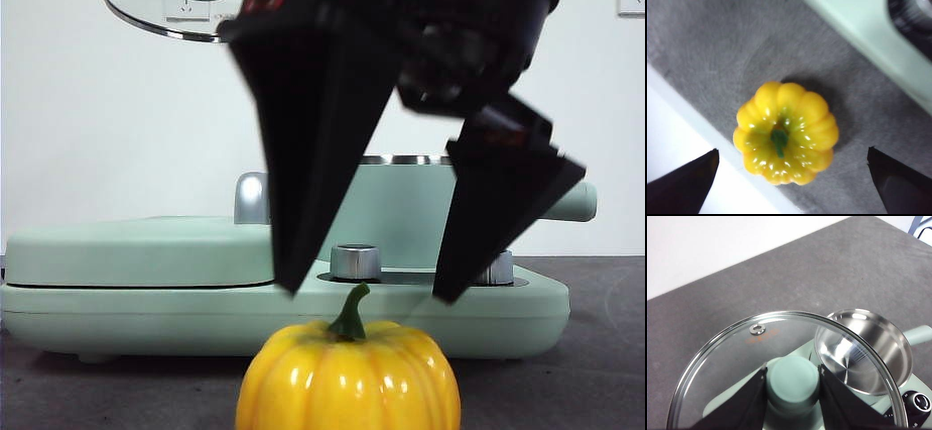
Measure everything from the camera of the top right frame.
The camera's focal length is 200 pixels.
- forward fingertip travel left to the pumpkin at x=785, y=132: 2.3 cm
